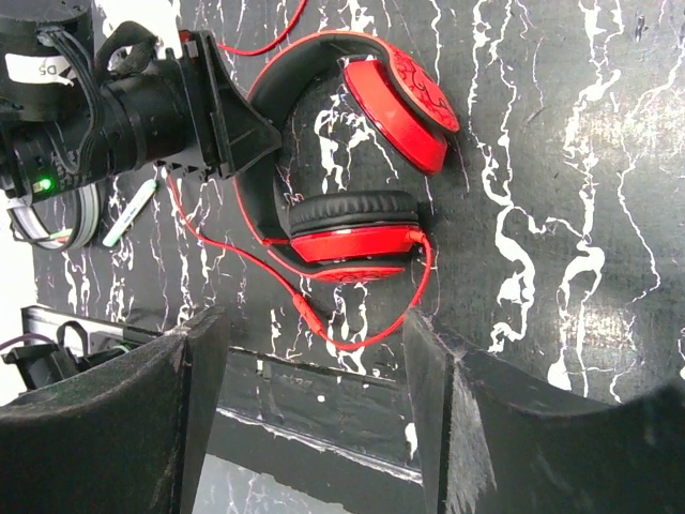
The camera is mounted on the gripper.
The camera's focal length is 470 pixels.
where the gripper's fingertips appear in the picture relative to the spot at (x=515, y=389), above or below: Above.
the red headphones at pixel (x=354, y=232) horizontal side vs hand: Right.
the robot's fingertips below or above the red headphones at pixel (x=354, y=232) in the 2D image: Below.
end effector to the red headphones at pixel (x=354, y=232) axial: 4.6 inches.
